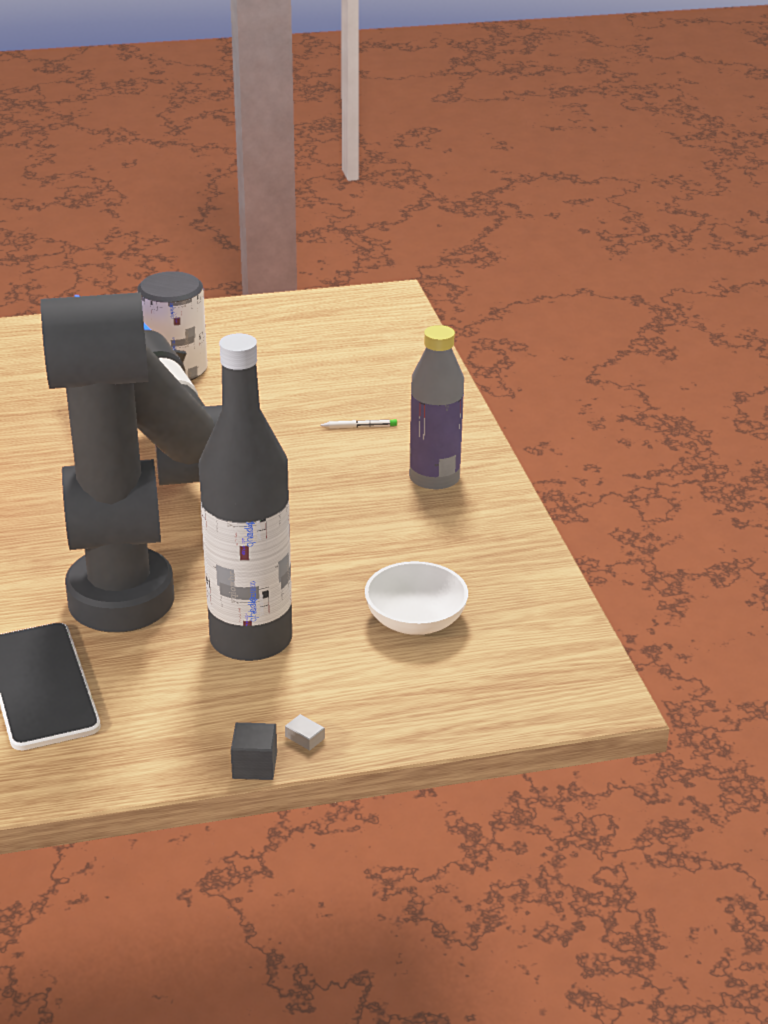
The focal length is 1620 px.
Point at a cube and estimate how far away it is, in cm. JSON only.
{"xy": [254, 751], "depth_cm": 130.6}
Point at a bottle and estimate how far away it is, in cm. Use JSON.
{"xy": [245, 517], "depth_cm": 136.6}
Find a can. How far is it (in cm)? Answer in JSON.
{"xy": [177, 315], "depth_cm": 181.8}
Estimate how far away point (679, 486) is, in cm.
342.7
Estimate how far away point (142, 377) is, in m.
1.343
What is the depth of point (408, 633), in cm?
146.8
